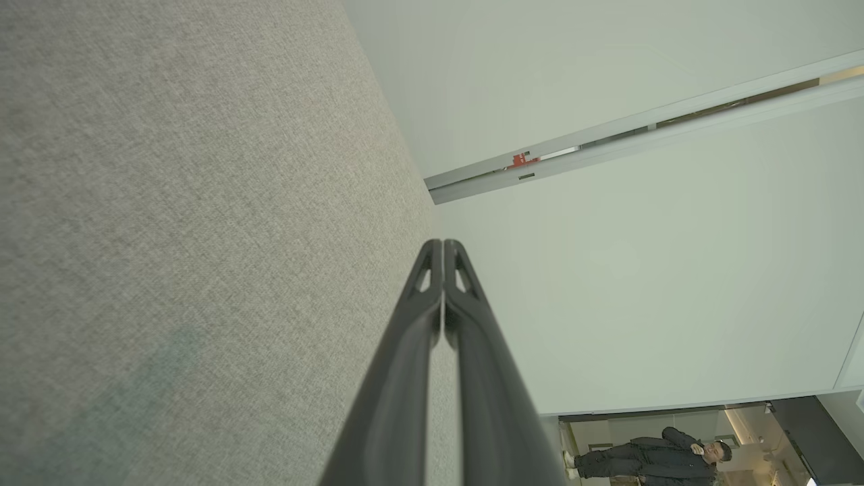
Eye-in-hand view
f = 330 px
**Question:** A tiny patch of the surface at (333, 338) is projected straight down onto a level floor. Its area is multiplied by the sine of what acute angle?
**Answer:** 90°

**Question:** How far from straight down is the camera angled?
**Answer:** 66°

